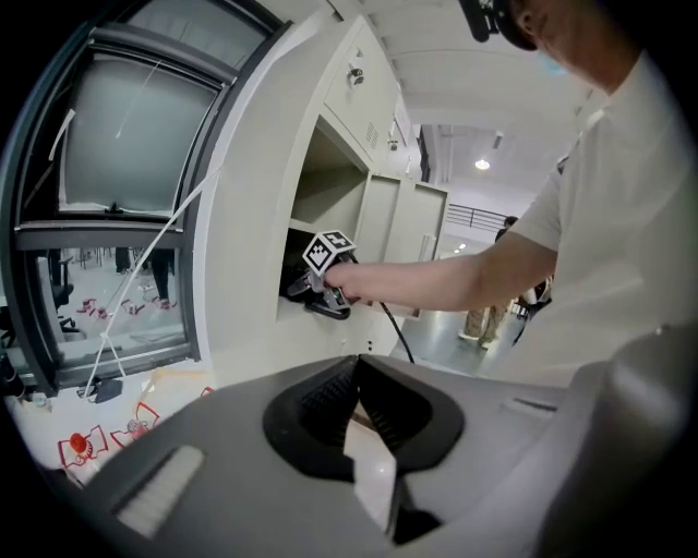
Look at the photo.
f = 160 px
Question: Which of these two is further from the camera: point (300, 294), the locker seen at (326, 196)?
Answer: The locker seen at (326, 196), by depth.

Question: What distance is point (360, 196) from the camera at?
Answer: 48.2 cm.

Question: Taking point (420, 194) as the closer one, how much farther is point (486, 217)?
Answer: Roughly 435.9 cm.

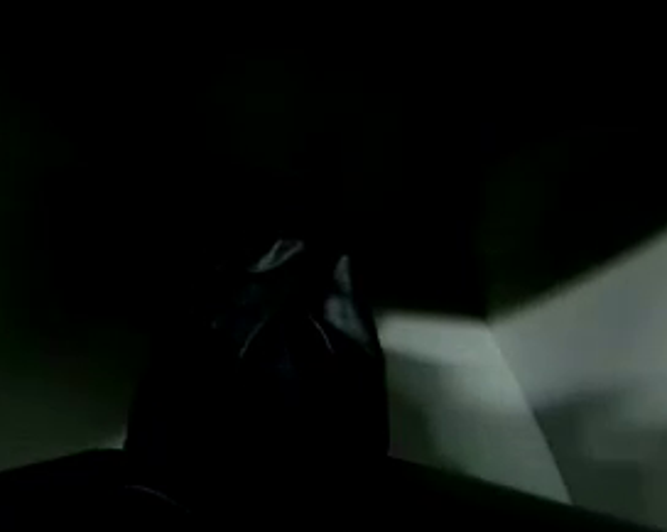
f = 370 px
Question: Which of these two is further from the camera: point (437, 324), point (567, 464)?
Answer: Point (437, 324), by depth.

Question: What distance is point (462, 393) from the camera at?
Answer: 20.0 cm.

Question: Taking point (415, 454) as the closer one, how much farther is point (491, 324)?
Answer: Roughly 8.9 cm.

